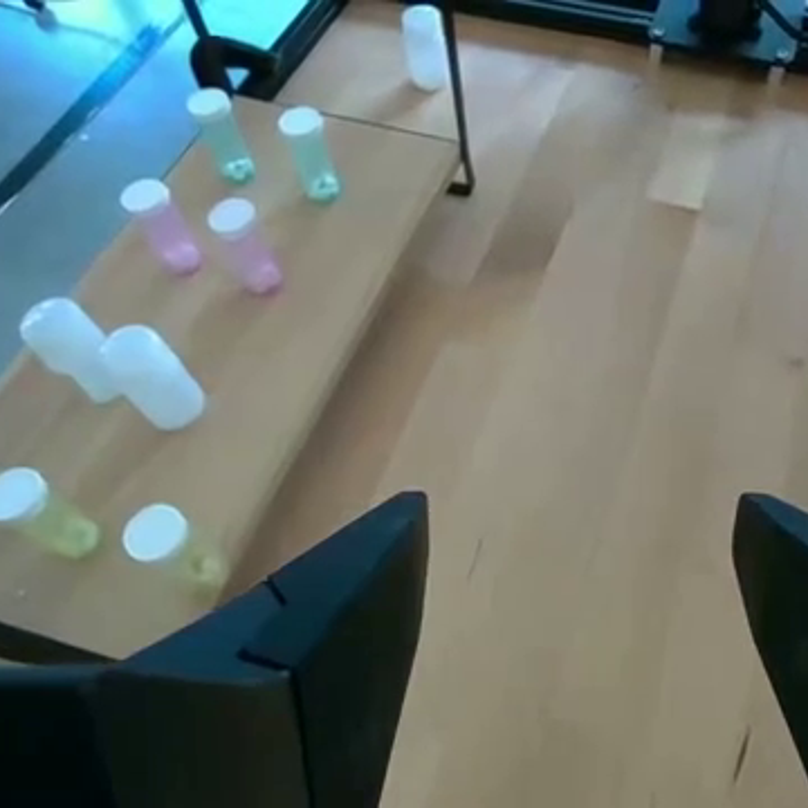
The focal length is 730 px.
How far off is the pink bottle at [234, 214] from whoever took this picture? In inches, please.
Approx. 16.5 inches.
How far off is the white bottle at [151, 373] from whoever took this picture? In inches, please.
Approx. 14.9 inches.
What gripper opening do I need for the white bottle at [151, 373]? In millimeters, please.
Approx. 34 millimeters.
